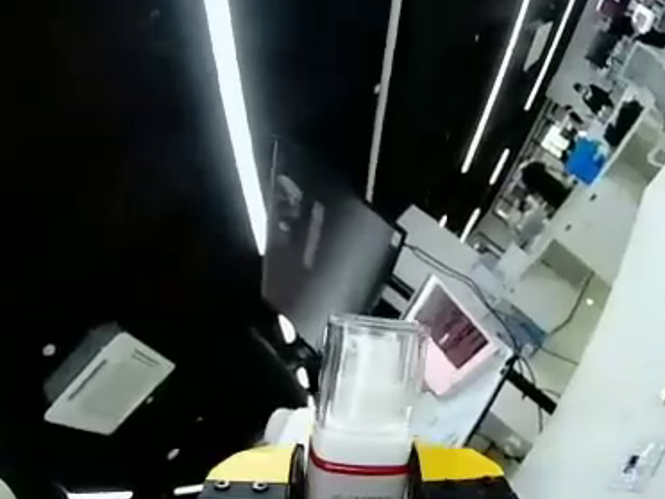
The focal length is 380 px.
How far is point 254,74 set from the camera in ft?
7.568

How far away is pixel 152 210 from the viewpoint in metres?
2.337

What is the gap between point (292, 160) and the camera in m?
0.795

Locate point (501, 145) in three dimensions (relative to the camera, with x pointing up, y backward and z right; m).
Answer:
(1.645, -5.296, 2.570)

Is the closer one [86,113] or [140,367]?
[86,113]

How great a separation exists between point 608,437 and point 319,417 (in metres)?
0.479

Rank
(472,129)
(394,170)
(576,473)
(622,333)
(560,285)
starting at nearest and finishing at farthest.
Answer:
(576,473) → (622,333) → (560,285) → (394,170) → (472,129)

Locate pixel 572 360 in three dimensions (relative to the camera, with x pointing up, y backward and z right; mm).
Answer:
(-841, -2440, 1875)

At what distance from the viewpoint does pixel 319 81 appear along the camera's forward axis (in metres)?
2.747

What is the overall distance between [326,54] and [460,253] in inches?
117.19

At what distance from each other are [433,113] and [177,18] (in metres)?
3.266

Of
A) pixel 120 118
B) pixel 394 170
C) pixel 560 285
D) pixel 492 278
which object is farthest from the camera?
pixel 394 170

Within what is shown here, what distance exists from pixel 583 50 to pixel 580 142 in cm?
310.6

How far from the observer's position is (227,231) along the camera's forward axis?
9.851 ft

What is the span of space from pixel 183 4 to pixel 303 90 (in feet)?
4.031

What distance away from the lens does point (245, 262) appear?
338.2 cm

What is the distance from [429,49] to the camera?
3354mm

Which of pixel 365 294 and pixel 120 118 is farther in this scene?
pixel 120 118

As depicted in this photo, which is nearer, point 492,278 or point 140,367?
point 140,367

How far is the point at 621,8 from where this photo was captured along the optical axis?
2868 millimetres

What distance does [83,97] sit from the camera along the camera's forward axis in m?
1.550

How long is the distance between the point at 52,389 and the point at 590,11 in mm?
7233

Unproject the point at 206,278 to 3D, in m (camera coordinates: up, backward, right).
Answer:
(-0.232, -3.117, -1.079)
